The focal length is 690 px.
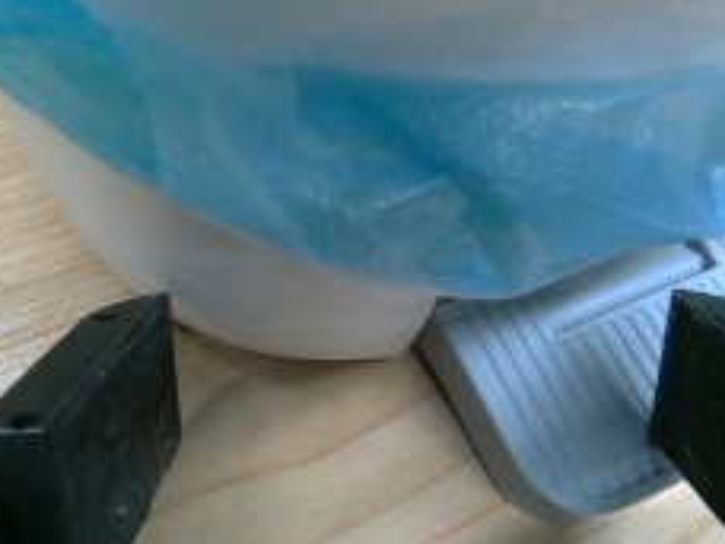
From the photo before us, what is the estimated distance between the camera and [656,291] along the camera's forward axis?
105 mm

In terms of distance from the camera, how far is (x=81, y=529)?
64mm

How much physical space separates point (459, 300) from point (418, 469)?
0.027 metres

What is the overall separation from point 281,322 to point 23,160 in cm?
6.5

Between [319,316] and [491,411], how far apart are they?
0.030 meters

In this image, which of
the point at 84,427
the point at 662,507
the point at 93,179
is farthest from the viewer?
the point at 662,507

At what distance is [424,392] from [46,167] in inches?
2.80

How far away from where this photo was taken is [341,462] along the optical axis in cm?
10.5

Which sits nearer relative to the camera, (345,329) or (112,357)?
(112,357)

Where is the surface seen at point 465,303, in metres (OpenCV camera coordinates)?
(0.016, 0.005, 0.110)

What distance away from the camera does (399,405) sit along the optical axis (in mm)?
112

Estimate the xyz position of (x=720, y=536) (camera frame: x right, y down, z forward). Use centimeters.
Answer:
(5.6, 4.2, 10.8)

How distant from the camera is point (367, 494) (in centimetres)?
10.3

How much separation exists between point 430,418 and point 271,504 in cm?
2.9

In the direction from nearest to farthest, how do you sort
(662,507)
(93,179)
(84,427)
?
(84,427) < (93,179) < (662,507)

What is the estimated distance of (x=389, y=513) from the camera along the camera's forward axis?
0.335 feet

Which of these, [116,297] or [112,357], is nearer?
[112,357]

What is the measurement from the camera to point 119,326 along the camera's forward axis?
0.263 feet

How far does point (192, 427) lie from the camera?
0.344ft

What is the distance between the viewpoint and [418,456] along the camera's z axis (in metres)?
0.108

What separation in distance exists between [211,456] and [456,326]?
0.043 meters

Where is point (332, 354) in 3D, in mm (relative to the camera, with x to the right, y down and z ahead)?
(-5, 13, 108)

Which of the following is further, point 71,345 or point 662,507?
point 662,507
